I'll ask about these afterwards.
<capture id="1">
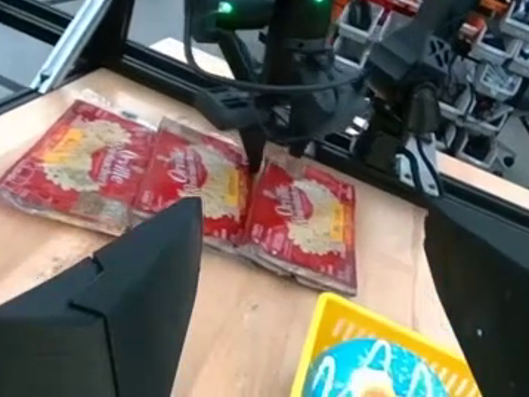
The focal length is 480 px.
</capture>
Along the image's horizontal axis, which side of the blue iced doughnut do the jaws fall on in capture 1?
Left.

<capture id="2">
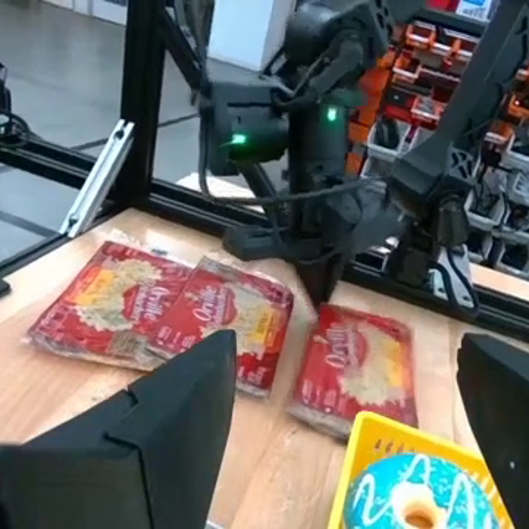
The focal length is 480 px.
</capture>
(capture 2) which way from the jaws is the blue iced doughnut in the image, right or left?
Right.

